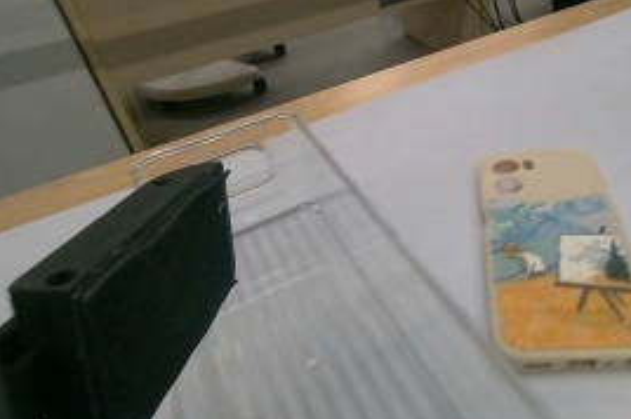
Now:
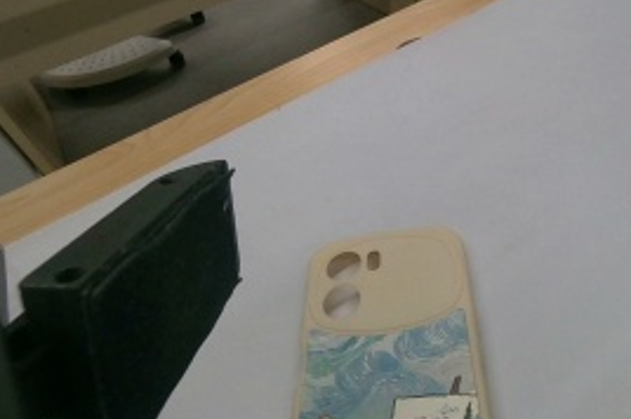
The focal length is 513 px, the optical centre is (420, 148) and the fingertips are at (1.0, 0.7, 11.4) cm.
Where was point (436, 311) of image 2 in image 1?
[581, 192]
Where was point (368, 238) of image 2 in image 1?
[521, 153]
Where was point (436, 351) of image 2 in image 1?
[585, 213]
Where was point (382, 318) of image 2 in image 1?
[542, 194]
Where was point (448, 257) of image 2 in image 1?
[584, 166]
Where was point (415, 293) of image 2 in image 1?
[563, 183]
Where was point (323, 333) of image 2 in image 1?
[499, 201]
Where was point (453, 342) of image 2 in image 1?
[596, 209]
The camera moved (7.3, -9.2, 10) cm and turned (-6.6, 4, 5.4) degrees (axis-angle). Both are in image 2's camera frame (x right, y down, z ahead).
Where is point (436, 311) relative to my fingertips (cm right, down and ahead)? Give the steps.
Match in image 1: (581, 192)
Lens distortion: small
With the camera's turn undone = (581, 192) rotated by (6.6, -4, -5.4) degrees = (543, 119)
Shift in y = 119 - 311 = -192 px
Pixels from centre = 119 - 148 = -29 px
Depth = (focal length * move down - pixels from centre * move ahead) / shift = (513 * (-9.2) - (-29) * 10) / (-192) = (-4719.6 - (-290)) / (-192) = -4429.6 / (-192) = 23.1 cm
Right of the camera = (x - centre x) * depth / focal length = (436 - 420) * 23.1 / 513 = 0.7 cm
Down from the camera = (y - centre y) * depth / focal length = (311 - 148) * 23.1 / 513 = 7.3 cm
From the fingertips = (right, down, depth) - fingertips = (0.7, 7.3, 23.1) - (1.0, 0.7, 11.4) = (-0.3, 6.6, 11.7) cm
Would the fingertips close on that exact spot? no
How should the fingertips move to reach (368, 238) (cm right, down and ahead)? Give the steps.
Match in image 1: (521, 153)
Lens distortion: small
With the camera's turn undone = (521, 153) rotated by (6.6, -4, -5.4) degrees = (482, 86)
Shift in y = 86 - 238 = -152 px
Pixels from centre = 86 - 148 = -62 px
Depth = (focal length * move down - pixels from centre * move ahead) / shift = (513 * (-9.2) - (-62) * 10) / (-152) = (-4719.6 - (-620)) / (-152) = -4099.6 / (-152) = 27.0 cm
Right of the camera = (x - centre x) * depth / focal length = (368 - 420) * 27.0 / 513 = -2.7 cm
Down from the camera = (y - centre y) * depth / focal length = (238 - 148) * 27.0 / 513 = 4.7 cm
From the fingertips = (right, down, depth) - fingertips = (-2.7, 4.7, 27.0) - (1.0, 0.7, 11.4) = (-3.7, 4.0, 15.6) cm
Would the fingertips close on that exact spot? no
